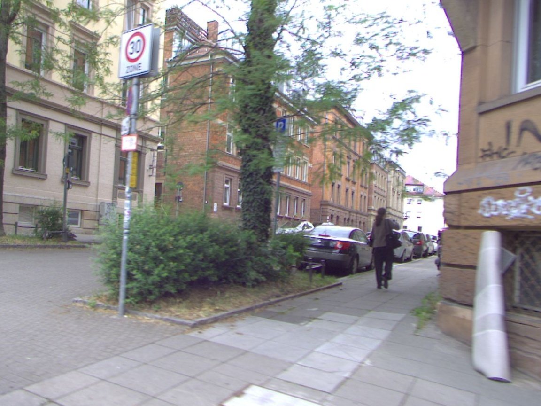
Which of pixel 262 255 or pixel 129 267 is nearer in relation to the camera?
pixel 129 267

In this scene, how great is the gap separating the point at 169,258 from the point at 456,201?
3.65 metres

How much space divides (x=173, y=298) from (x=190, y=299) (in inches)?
10.7

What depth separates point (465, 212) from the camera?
597 cm

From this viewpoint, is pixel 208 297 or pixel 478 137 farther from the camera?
pixel 208 297

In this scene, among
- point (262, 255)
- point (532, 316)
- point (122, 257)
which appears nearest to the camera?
point (532, 316)

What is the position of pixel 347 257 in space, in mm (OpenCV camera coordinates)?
(2066, 1455, 13133)

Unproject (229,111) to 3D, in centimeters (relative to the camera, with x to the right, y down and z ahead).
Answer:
(-53, -112, 594)

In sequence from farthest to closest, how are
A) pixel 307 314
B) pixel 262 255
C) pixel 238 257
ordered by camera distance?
pixel 262 255 > pixel 238 257 > pixel 307 314

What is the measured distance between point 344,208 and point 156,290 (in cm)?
5127

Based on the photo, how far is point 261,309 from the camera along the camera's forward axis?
262 inches

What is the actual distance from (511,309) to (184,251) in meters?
3.83

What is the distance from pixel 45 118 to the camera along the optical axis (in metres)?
17.5

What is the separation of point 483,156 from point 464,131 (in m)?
0.44

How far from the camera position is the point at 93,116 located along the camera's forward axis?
775 inches

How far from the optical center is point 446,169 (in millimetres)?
8039

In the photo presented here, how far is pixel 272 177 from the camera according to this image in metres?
9.05

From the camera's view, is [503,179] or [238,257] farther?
[238,257]

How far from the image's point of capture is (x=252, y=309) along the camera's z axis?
259 inches

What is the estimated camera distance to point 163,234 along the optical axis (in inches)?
227

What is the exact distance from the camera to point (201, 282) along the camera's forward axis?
24.1ft

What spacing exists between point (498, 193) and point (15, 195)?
52.5ft

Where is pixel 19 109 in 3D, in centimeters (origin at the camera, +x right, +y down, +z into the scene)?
(-940, -338, 1648)
